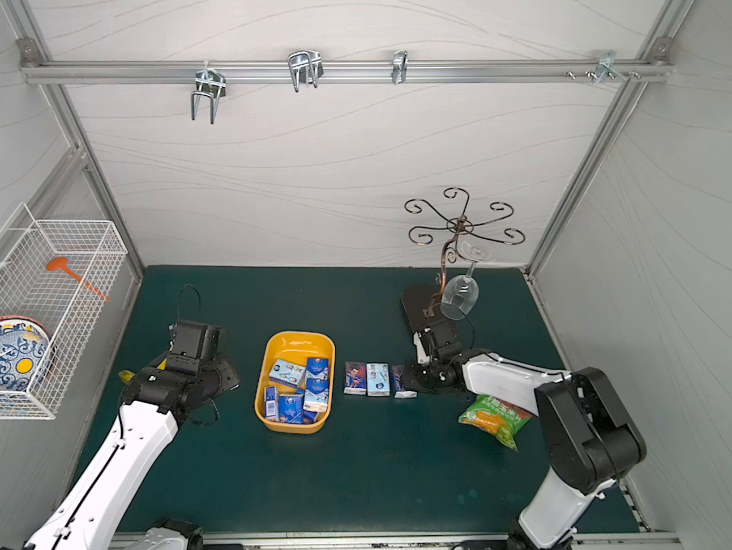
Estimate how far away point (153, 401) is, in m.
0.520
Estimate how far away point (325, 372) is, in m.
0.979
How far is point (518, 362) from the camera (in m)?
0.638
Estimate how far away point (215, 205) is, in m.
1.088
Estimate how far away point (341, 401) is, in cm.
98.6
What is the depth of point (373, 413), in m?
0.962
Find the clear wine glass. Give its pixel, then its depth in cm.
(459, 297), 90.3 cm
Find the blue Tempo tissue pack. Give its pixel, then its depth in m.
(290, 407), 0.901 m
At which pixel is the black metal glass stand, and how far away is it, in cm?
(422, 309), 111.9 cm
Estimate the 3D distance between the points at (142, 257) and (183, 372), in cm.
76.2
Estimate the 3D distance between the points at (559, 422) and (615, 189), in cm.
71.5
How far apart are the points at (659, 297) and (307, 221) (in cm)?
81.0
